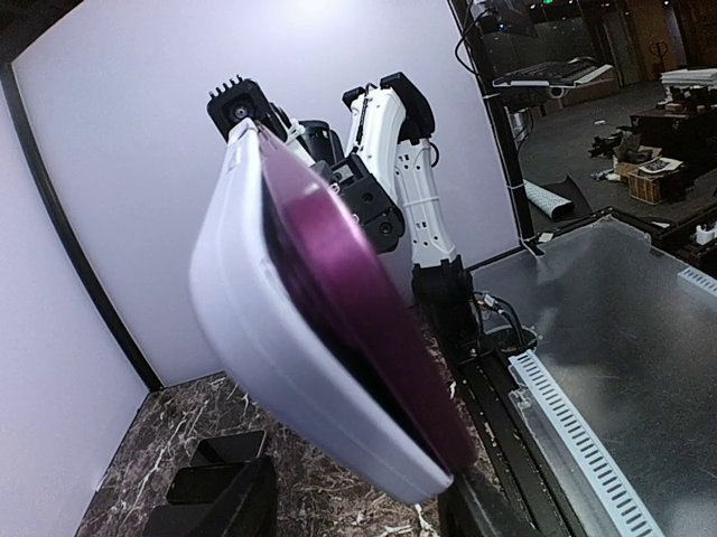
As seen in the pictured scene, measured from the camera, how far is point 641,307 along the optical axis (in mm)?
499

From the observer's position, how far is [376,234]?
23.5 cm

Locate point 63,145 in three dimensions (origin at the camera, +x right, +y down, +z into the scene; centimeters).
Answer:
(-67.9, -29.3, 70.4)

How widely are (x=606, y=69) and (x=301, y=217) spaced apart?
961 millimetres

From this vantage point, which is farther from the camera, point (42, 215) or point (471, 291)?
point (42, 215)

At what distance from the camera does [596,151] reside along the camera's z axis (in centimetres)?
341.2

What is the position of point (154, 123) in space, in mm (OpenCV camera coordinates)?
(-415, -310, 705)

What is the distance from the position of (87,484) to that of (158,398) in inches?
11.20

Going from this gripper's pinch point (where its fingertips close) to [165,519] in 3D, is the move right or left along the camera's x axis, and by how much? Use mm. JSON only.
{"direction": "left", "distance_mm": 283}

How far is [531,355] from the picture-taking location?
0.528 m

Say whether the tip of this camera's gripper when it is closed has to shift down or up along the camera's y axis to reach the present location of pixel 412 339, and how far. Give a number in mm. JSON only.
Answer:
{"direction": "up", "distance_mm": 44}

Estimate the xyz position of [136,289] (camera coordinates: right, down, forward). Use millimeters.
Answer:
(-524, 48, 846)

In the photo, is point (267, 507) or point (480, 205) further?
point (480, 205)

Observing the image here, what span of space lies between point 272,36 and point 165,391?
0.840m

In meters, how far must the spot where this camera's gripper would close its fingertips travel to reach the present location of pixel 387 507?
0.380

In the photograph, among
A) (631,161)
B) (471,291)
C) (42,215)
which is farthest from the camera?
(631,161)

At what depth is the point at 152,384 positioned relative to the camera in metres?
0.915

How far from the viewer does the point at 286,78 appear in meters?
0.688

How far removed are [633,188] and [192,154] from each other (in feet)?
10.187

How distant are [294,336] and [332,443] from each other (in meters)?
0.019

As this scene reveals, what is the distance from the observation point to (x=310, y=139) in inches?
11.55

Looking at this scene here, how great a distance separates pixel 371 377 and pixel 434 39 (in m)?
0.793

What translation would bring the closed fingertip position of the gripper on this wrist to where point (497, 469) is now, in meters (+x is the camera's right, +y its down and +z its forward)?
(0.170, 0.178, 0.291)

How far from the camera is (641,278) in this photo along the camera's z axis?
0.557 metres

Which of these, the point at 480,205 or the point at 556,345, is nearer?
the point at 556,345

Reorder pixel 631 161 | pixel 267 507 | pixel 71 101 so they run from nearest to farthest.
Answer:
pixel 267 507 < pixel 71 101 < pixel 631 161

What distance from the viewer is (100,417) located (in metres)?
0.693
